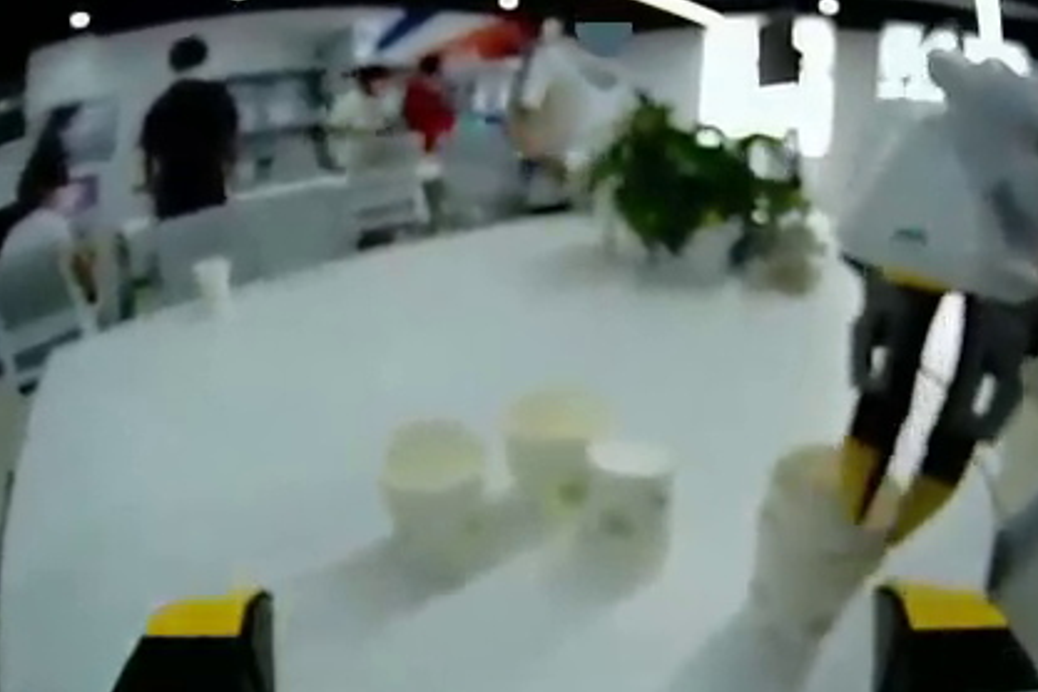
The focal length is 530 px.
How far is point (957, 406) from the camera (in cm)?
17.0
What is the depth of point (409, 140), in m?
2.799
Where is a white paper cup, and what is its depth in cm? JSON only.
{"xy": [551, 424], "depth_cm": 33.4}
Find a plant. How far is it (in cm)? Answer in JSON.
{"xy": [673, 180], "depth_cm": 80.4}
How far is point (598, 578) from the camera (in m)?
0.320
